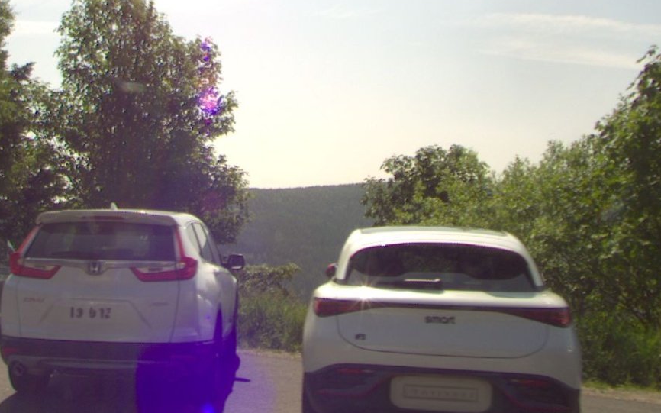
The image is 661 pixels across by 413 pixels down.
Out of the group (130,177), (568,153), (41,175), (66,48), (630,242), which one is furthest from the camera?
(66,48)

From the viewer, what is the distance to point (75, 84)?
19.7 meters

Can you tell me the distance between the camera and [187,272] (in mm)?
5969

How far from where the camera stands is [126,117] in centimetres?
1870

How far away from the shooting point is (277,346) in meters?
10.8

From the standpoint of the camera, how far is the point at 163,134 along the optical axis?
19.2 m

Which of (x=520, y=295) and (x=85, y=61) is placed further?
(x=85, y=61)

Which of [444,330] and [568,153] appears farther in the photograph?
[568,153]

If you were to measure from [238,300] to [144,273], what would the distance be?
392cm

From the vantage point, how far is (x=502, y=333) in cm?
485

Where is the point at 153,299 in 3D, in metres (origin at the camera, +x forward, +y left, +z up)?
(5.77, 1.40, -0.71)

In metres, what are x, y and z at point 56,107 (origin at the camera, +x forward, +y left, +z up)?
(18.21, 6.99, 2.45)

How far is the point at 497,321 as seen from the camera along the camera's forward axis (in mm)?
4874

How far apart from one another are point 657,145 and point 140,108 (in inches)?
490

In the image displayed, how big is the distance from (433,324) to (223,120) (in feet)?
50.3

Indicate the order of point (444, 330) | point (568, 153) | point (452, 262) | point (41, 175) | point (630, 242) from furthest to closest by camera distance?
point (41, 175), point (568, 153), point (630, 242), point (452, 262), point (444, 330)

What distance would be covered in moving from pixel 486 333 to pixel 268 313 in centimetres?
689

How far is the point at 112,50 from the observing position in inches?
755

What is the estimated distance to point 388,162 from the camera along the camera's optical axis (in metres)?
19.4

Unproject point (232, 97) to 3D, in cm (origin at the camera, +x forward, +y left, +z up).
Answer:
(1967, 264, 278)

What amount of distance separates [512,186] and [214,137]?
31.8 feet

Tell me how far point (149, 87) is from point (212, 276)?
1348 cm
